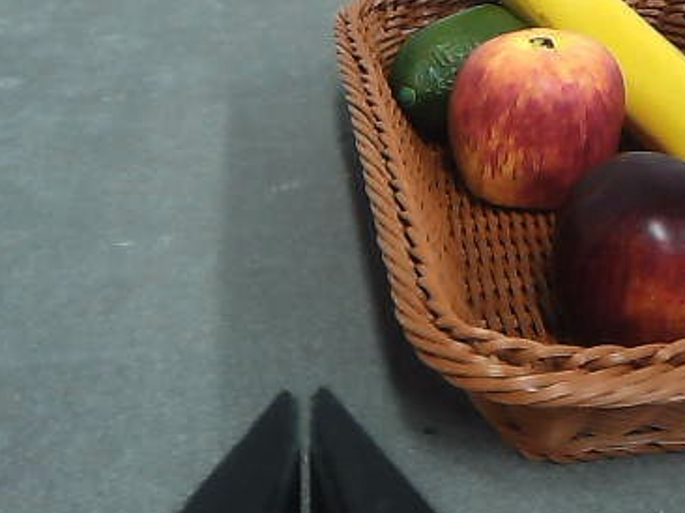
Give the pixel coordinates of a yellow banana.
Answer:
(609, 32)

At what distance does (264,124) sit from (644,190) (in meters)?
0.24

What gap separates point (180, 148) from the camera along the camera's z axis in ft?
1.44

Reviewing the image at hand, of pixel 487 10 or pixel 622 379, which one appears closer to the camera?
pixel 622 379

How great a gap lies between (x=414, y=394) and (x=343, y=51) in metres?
0.17

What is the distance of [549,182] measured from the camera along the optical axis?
0.34 m

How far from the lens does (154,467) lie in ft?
0.88

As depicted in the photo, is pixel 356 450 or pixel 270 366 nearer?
pixel 356 450

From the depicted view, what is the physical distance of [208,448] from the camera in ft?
0.89

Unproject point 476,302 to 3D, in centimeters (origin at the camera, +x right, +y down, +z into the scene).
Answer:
(4.9, 1.7, 31.5)

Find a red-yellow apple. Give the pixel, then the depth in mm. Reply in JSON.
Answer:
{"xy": [536, 115], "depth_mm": 323}

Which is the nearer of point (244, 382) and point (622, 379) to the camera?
point (622, 379)

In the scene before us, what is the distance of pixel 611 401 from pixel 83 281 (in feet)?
0.72

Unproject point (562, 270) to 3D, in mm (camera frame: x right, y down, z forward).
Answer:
(75, 5, 294)

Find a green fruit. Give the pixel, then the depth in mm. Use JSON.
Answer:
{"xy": [446, 57], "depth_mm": 385}

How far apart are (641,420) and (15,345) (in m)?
0.22

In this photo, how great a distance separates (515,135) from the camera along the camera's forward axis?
329mm

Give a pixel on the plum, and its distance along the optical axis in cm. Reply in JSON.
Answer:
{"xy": [648, 246], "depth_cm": 26.3}

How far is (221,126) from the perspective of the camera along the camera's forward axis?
1.500ft

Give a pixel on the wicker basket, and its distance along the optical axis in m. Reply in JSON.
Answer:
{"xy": [442, 304], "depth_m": 0.230}

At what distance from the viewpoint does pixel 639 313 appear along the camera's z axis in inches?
10.51

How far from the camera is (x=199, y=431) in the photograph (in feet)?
0.91
